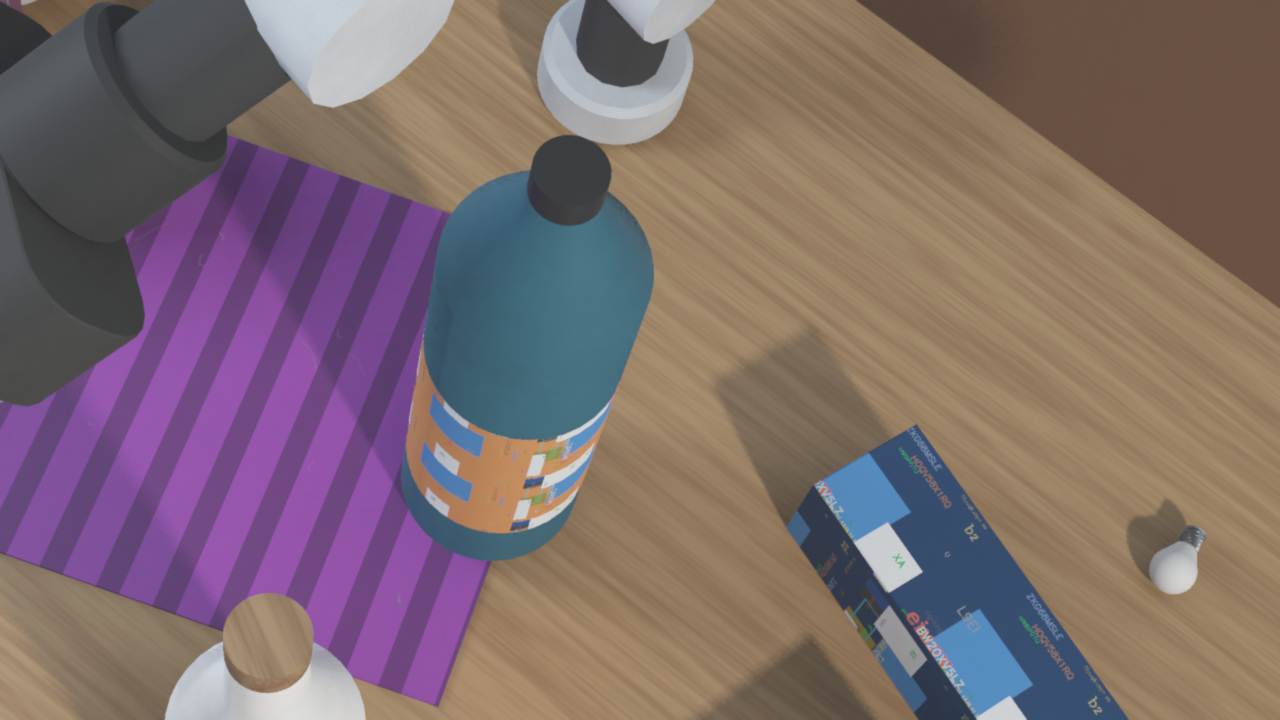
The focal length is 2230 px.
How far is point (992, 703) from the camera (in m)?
1.03
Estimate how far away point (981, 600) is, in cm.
105.4
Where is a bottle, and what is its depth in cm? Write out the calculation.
Position in the image: (523, 352)
Edges: (427, 311), (619, 382)
Size in the image = sqrt((619 - 427)^2 + (382 - 311)^2) = 205 px
Actual size ≈ 8.5 cm
Depth = focal length * actual size / size in the image = 2230 * 8.5 / 205 = 92.5 cm
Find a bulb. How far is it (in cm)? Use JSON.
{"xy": [1178, 562], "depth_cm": 112.0}
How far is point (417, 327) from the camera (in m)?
1.13
